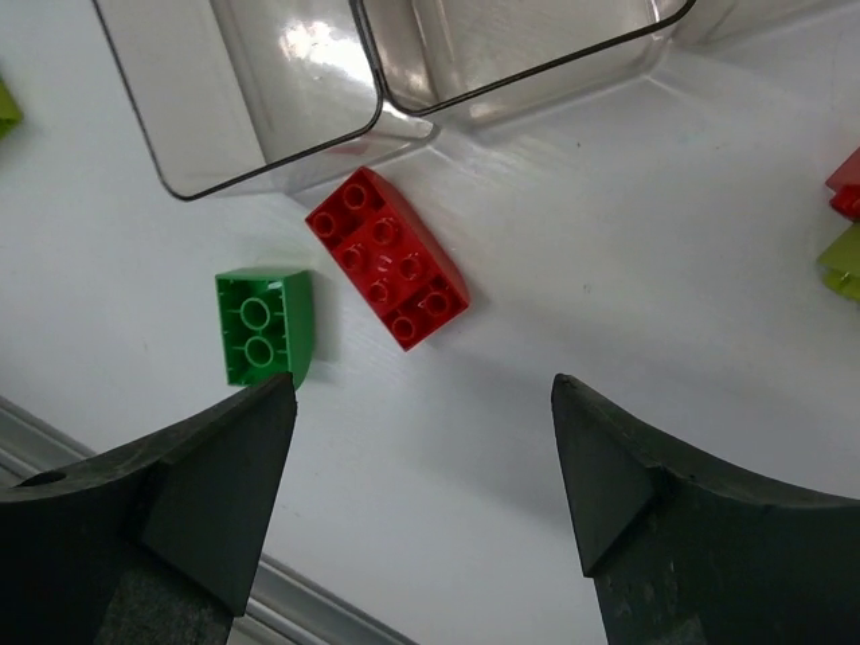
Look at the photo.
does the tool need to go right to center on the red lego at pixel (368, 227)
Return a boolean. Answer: False
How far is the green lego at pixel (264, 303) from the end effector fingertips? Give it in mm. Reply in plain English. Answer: Straight-line range from the fingertips to the green lego at pixel (264, 303): 90 millimetres.
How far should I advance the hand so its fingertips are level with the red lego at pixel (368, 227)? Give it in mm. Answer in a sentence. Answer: Moving straight along its axis, the tool tip reaches the level of the red lego at pixel (368, 227) after 67 millimetres.
